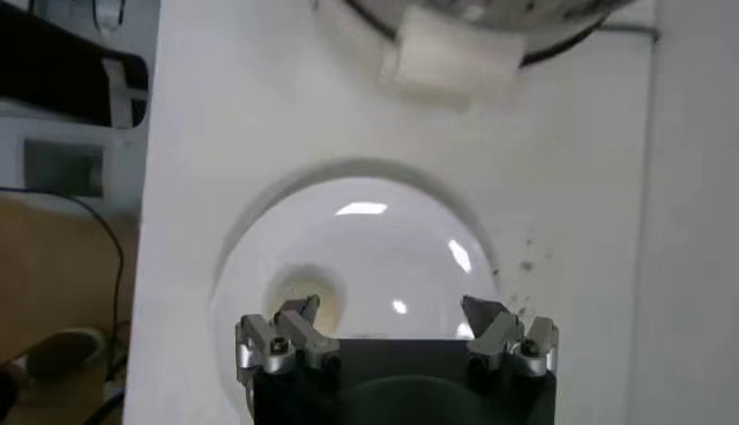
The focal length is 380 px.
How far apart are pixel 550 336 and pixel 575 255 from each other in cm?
34.8

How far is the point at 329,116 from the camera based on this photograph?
1.412 feet

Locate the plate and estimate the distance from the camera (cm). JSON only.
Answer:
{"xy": [370, 248], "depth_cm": 42.9}

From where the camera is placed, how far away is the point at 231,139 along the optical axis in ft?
1.37

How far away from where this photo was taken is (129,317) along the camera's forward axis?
1.03 m

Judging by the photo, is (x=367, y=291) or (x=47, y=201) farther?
(x=47, y=201)

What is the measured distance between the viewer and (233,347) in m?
0.40

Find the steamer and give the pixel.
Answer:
[450, 56]

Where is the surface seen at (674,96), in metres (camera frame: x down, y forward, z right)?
(-0.137, 0.435, 0.350)

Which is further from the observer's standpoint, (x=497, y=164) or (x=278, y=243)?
(x=497, y=164)

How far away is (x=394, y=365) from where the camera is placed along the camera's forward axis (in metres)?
0.15

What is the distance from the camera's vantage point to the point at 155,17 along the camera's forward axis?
87.7 cm

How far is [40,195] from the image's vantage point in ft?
2.85

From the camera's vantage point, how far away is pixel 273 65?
42.3cm

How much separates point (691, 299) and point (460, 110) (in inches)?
12.66

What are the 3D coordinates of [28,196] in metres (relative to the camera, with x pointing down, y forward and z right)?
(-0.040, 0.871, -0.802)

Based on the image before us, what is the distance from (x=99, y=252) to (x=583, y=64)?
1176 millimetres

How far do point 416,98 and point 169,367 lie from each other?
40.9 cm

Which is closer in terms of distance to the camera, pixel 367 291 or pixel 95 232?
pixel 367 291
